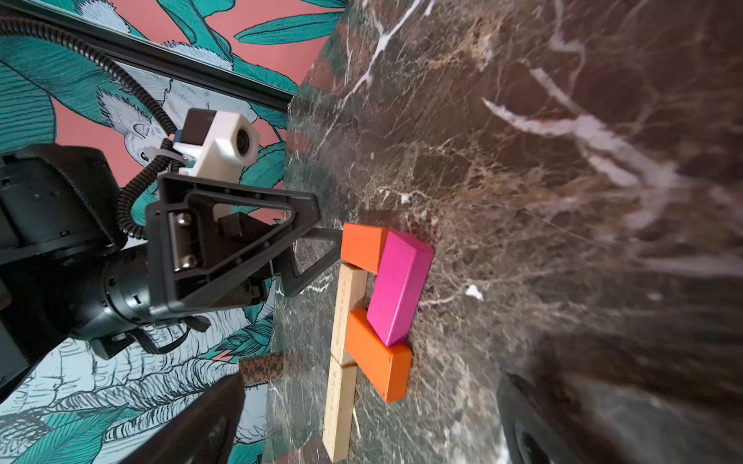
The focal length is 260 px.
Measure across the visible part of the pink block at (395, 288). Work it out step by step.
Actual size ≈ 3.0 cm
Edge pixels: (375, 283), (420, 296)
Size in the image = √((420 − 375)² + (296 − 283)²) = 47 px
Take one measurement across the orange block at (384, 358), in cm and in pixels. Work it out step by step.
Actual size ≈ 6.1 cm
Edge pixels: (350, 314), (406, 386)
Size in the image = √((406 − 350)² + (386 − 314)²) = 91 px
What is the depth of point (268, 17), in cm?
35.8
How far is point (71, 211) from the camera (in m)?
0.167
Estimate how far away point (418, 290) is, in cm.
14.9
